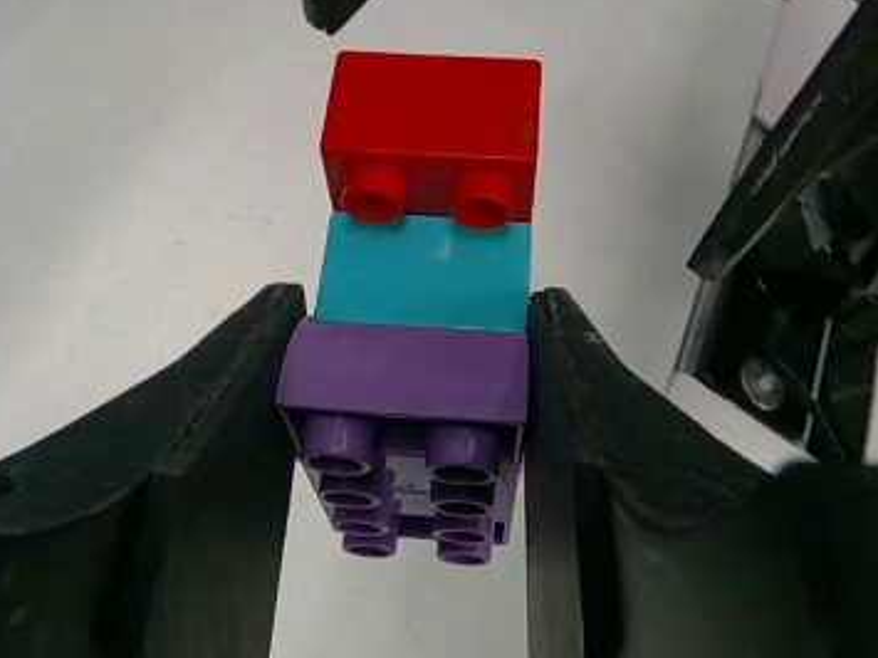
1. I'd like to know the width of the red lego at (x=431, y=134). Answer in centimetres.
approximately 3.0 centimetres
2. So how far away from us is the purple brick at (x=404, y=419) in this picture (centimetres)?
approximately 11.9 centimetres
